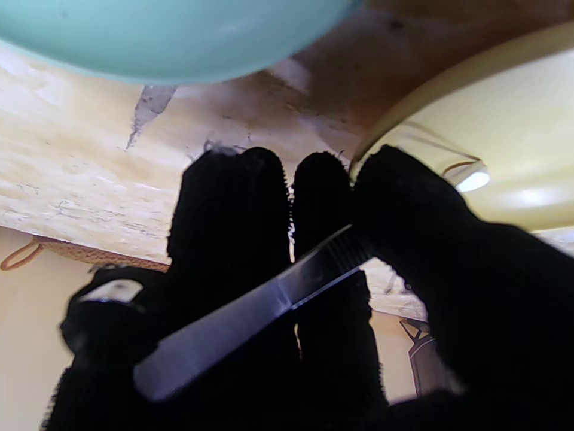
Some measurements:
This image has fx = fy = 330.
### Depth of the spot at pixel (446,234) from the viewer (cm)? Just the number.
6.5

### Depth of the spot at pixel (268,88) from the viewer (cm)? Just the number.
10.1

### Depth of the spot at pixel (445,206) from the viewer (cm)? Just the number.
6.9

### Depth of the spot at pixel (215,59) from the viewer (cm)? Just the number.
6.7

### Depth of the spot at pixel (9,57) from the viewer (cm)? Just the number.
9.6

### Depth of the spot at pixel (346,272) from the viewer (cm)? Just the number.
8.9

